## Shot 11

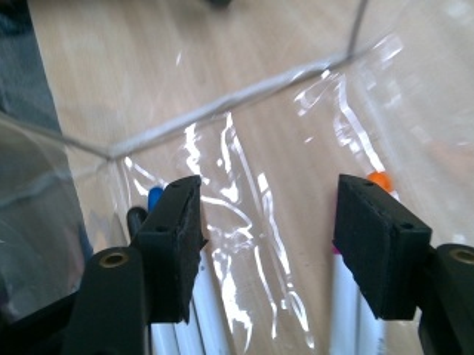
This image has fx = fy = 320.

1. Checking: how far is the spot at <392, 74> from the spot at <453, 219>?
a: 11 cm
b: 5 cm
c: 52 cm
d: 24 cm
a
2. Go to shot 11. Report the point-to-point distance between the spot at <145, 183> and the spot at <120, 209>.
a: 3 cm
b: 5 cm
a
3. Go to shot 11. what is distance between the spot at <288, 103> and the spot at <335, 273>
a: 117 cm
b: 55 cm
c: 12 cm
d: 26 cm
c
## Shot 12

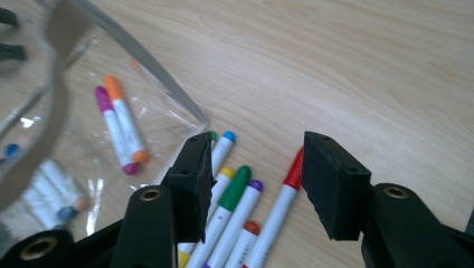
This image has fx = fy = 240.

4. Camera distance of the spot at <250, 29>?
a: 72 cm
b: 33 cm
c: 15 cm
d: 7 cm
b
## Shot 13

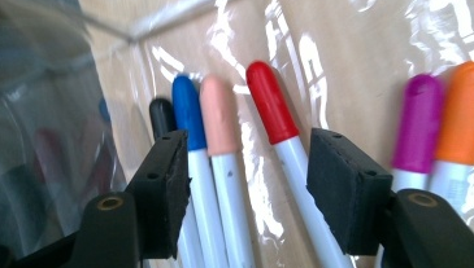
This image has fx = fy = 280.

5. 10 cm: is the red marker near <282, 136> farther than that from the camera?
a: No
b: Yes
b
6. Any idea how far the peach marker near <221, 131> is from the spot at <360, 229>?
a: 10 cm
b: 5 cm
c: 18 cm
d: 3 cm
a
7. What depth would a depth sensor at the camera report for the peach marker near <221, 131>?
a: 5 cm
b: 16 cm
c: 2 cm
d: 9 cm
b
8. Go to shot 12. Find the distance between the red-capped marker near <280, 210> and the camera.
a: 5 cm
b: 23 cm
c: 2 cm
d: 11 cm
b
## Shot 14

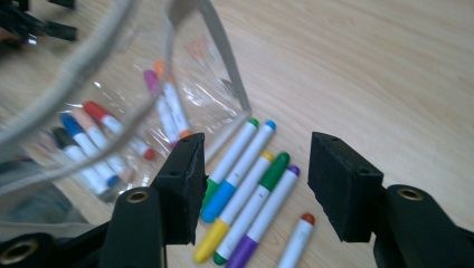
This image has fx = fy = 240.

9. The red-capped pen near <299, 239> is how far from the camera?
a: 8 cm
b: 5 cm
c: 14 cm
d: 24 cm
d
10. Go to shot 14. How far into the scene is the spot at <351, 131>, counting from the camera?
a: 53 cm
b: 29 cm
b
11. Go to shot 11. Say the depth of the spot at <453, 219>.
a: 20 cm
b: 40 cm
a
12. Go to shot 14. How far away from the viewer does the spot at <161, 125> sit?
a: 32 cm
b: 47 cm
a
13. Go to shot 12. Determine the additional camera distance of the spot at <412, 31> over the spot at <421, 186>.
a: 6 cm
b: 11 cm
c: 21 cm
a
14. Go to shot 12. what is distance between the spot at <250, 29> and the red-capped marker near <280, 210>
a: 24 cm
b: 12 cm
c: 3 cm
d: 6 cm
a
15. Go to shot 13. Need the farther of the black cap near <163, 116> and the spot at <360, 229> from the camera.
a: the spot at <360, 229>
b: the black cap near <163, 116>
b
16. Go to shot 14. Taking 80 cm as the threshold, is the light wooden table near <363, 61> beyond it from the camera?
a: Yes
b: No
b
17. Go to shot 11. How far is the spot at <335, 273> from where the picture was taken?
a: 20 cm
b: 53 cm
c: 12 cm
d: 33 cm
a
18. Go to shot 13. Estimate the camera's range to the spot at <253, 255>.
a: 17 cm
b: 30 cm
a
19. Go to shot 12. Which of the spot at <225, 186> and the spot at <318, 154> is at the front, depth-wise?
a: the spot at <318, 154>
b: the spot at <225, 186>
a
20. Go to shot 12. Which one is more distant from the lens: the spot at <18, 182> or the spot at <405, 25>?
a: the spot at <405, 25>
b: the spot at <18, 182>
a
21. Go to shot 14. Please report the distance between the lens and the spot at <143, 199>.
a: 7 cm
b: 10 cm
a
